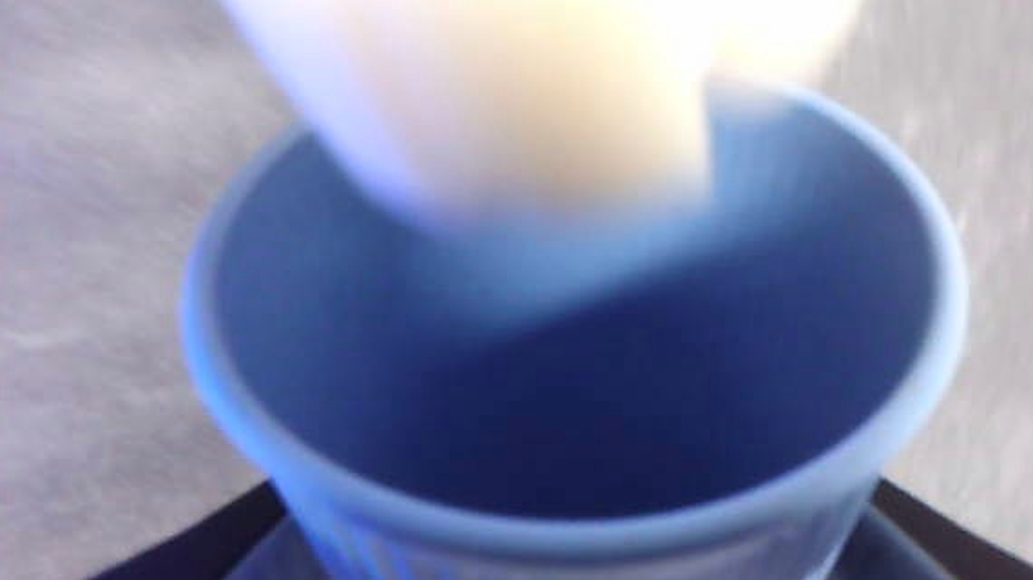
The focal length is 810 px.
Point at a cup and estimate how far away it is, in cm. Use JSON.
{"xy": [575, 444], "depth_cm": 14.6}
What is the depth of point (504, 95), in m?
0.114
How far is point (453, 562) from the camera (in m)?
0.062
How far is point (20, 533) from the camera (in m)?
0.175
